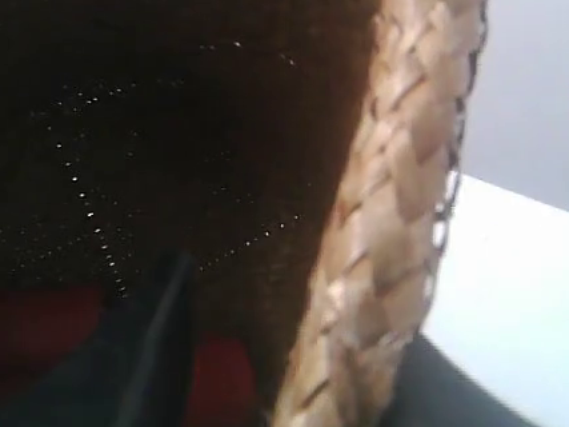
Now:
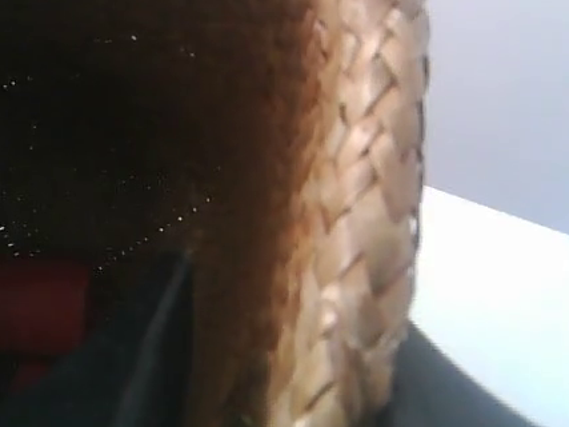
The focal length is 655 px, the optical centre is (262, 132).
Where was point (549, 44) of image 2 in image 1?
out of view
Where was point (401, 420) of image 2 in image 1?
on the gripper
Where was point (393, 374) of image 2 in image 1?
on the gripper
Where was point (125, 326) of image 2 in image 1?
on the gripper
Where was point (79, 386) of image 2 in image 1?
on the gripper
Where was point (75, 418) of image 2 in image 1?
on the gripper
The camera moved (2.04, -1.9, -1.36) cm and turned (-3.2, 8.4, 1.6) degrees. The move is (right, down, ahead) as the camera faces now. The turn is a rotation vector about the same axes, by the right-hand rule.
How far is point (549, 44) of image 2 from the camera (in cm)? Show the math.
Match in image 1: out of view, so can't triangulate
Depth: about 74.1 cm
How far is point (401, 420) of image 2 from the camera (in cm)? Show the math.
Match in image 1: it moves with the camera, so can't triangulate
Depth: about 7.2 cm
